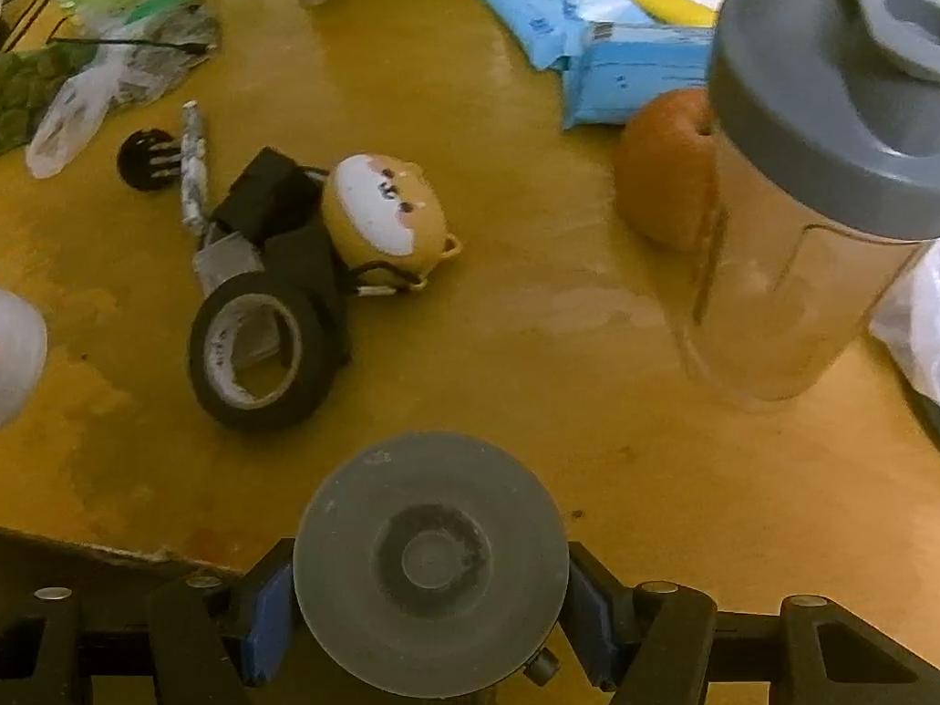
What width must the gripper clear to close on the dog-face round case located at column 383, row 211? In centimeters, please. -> Somewhere near 5.2 centimeters.
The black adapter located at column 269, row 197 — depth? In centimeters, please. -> Somewhere near 32.6 centimeters.
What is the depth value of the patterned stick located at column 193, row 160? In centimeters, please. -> The camera is 37.0 centimeters from the patterned stick located at column 193, row 160.
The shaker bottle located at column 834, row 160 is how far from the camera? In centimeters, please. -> Around 13.0 centimeters.
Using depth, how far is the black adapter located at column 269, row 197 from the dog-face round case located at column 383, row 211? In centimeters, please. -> Around 6.8 centimeters.
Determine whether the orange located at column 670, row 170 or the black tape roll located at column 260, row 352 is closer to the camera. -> the orange
